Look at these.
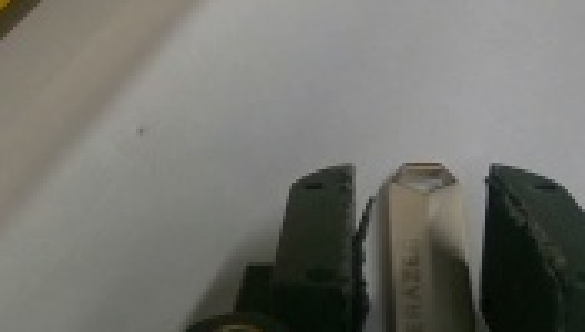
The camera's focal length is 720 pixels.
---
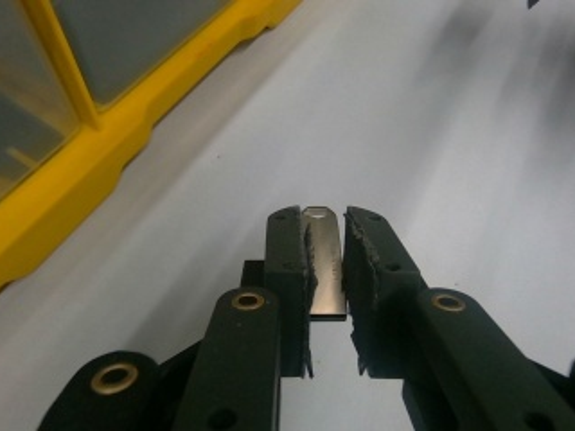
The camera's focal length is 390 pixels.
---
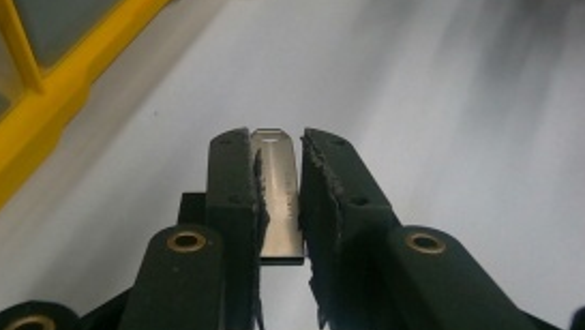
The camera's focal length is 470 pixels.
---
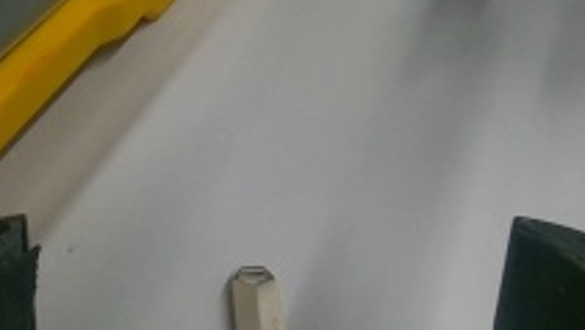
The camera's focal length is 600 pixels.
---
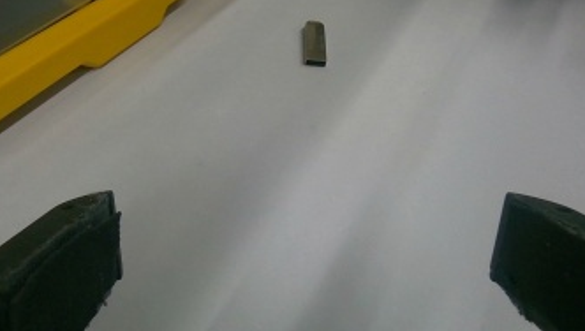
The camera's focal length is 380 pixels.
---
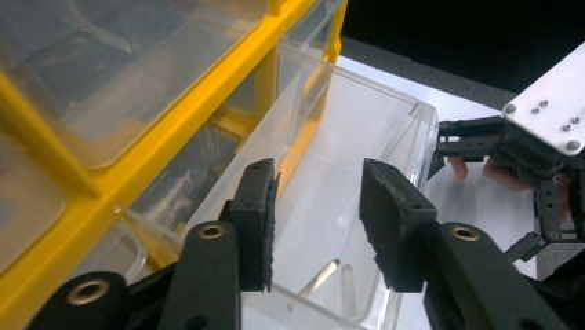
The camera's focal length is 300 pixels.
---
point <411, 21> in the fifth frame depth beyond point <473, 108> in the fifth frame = 0.045 metres
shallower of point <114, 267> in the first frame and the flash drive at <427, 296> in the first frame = the flash drive at <427, 296> in the first frame
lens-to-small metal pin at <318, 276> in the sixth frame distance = 0.295 metres
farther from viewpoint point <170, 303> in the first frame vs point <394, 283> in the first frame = point <170, 303> in the first frame
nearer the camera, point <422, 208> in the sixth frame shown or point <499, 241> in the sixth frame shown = point <422, 208> in the sixth frame shown
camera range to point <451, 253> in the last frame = 0.062 metres
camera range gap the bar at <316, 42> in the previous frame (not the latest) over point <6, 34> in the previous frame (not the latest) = 0.073 metres
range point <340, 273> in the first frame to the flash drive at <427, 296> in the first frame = 0.022 metres
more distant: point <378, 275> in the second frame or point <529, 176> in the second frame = point <529, 176> in the second frame
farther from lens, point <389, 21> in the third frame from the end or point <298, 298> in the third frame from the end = point <389, 21> in the third frame from the end
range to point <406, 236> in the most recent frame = 0.074 metres
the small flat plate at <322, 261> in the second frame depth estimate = 0.096 metres
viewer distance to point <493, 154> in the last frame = 0.272 metres
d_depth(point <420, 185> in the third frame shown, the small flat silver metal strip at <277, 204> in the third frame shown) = 0.148 metres
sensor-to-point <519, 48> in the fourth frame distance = 0.253 metres
